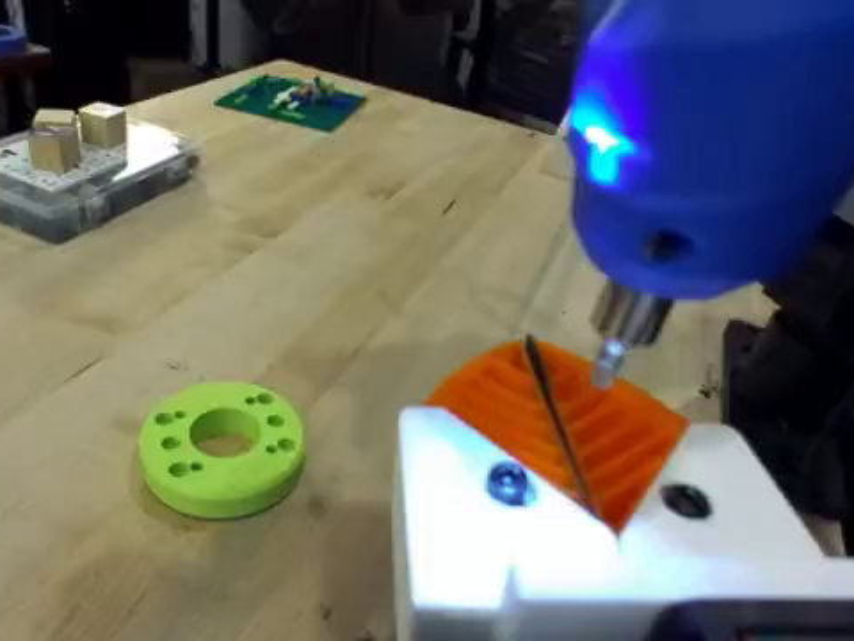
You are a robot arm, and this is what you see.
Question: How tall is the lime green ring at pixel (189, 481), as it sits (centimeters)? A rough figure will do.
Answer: I'd say 2 cm.

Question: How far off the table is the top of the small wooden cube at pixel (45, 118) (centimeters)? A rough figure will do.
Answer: It reaches 7 cm.

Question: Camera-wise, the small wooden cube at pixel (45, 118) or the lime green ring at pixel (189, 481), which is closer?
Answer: The lime green ring is closer.

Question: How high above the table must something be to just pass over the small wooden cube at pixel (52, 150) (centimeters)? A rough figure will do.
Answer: Its top is 6 cm up.

